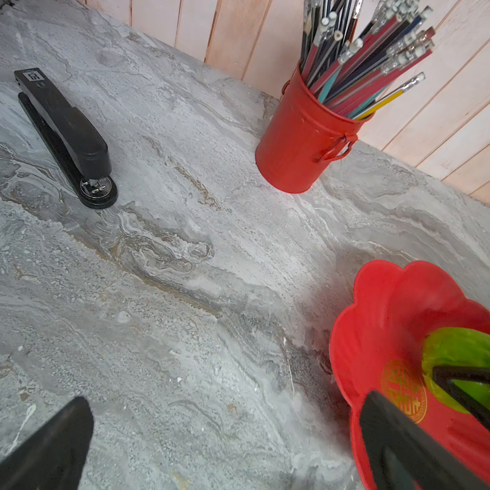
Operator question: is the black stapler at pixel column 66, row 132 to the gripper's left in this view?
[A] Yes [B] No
[A]
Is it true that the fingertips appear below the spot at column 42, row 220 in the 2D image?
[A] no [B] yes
[B]
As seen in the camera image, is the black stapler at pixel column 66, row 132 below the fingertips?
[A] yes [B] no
[B]
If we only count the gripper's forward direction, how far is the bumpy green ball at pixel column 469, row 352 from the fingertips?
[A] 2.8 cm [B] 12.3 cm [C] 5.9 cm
[B]
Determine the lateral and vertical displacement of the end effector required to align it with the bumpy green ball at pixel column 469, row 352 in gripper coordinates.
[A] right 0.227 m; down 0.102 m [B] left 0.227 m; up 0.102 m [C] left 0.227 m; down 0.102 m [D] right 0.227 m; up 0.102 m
[A]
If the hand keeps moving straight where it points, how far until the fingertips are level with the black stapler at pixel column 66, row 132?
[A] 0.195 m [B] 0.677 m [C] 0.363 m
[A]
